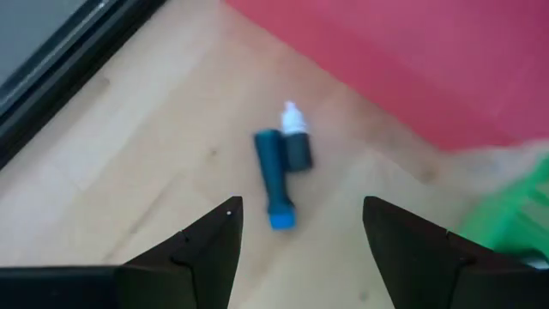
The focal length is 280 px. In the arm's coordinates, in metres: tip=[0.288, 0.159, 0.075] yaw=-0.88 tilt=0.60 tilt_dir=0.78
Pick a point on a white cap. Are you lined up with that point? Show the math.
White cap: at (294, 125)
Where the gripper would land, going straight down: (299, 215)
Error right in the picture ≈ -0.003 m
Error up in the picture ≈ 0.058 m
Picture right, in the arm's axes = (cos(yaw), sin(yaw)) = (cos(-0.88), sin(-0.88)) = (0.637, -0.771)
Picture up, in the arm's axes = (-sin(yaw), cos(yaw)) = (0.771, 0.637)
Move = error right × picture right + error up × picture up = -0.003 × (0.637, -0.771) + 0.058 × (0.771, 0.637) = (0.043, 0.039) m
New position = tip + move = (0.288, 0.159) + (0.043, 0.039) = (0.331, 0.198) m
Length of the move = √(0.043² + 0.039²) = 0.058 m
Lined up (within 0.02 m)? 0.058 ≥ 0.02, so no
